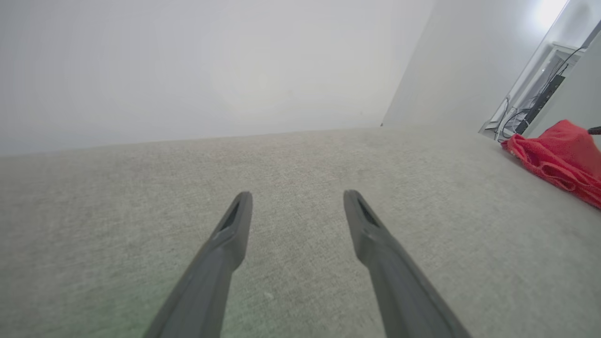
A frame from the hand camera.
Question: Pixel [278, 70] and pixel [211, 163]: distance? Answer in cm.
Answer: It comes to 27.5 cm.

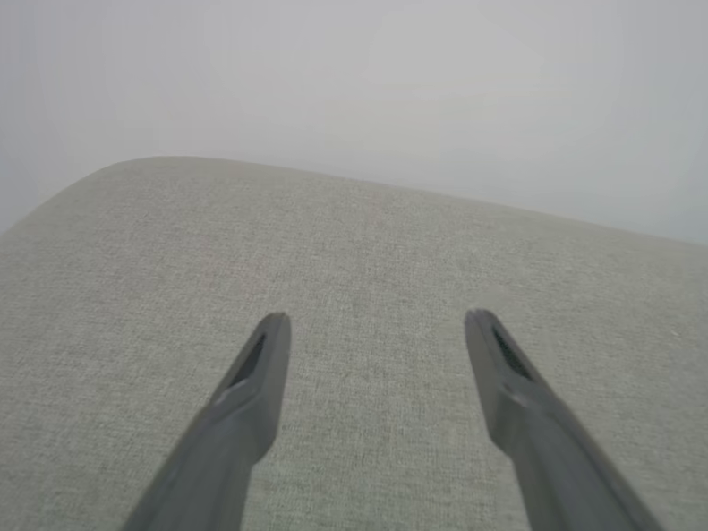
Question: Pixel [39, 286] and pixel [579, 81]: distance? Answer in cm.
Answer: It comes to 55.0 cm.

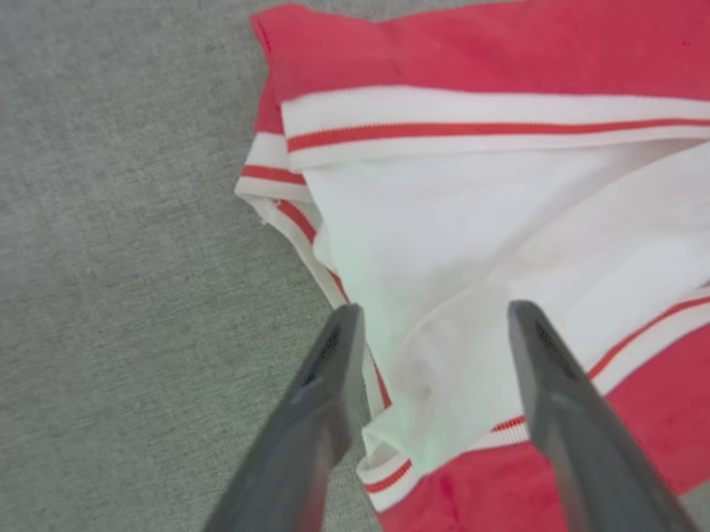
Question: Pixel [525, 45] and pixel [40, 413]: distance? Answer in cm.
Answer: It comes to 18.9 cm.

